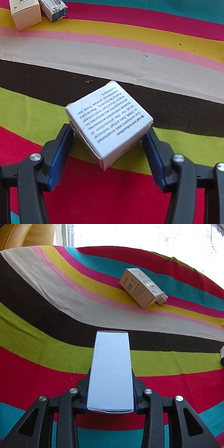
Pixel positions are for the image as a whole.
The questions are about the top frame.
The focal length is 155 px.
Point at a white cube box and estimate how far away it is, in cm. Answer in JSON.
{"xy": [109, 122], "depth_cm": 9.3}
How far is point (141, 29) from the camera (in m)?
0.226
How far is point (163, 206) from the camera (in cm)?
9.1
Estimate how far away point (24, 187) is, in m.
0.052
